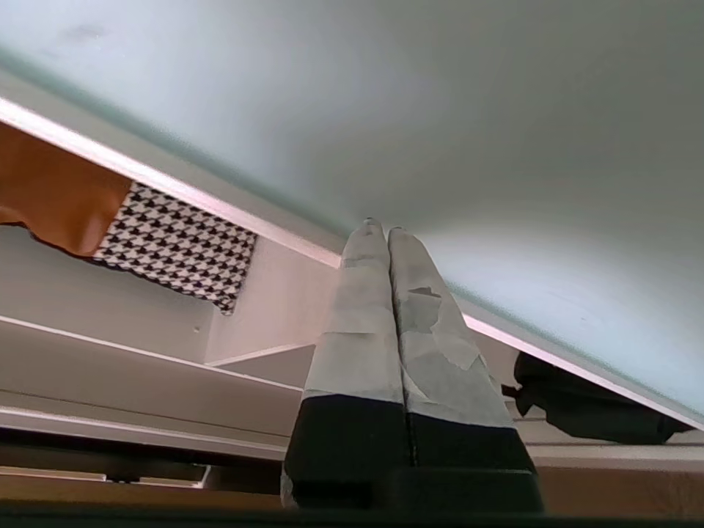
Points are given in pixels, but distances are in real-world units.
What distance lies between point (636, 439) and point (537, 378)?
6.08 inches

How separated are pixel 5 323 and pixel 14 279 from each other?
5.8 cm

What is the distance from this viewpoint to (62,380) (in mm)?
644

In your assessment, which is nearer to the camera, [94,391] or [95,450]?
[94,391]

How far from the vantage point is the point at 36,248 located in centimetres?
63.6

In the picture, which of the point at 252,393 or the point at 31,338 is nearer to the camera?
the point at 31,338

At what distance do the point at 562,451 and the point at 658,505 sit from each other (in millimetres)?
147

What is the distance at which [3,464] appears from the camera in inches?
27.72

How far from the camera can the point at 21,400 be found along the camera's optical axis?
603mm

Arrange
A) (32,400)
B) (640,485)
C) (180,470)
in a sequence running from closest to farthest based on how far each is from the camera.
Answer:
(32,400), (640,485), (180,470)

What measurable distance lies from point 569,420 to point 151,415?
62.4 centimetres

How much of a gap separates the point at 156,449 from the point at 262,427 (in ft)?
0.698

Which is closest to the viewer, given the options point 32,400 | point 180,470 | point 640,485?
point 32,400

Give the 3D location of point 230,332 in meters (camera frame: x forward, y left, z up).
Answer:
(0.735, 0.190, -0.107)

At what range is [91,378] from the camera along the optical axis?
668 millimetres

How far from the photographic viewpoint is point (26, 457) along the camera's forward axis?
0.726 meters

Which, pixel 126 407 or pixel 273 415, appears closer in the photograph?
pixel 126 407

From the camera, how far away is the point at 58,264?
2.138 feet

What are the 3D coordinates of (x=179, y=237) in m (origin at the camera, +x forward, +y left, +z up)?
(0.667, 0.246, 0.038)

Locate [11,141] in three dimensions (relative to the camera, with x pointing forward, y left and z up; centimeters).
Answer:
(55.3, 41.0, 14.7)

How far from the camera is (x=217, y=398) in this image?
79.2cm

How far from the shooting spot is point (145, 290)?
2.385 feet

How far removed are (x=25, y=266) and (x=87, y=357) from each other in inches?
5.98
